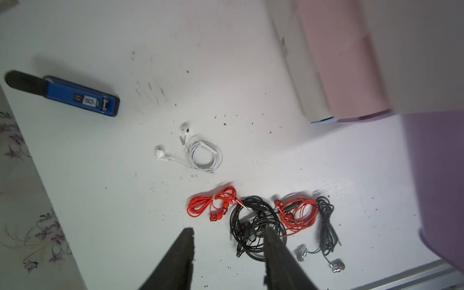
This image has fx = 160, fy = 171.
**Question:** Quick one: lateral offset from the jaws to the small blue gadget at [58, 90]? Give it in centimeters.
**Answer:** Left 27.6 centimeters

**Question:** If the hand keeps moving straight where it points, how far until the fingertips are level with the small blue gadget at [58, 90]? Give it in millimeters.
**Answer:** 209 millimeters

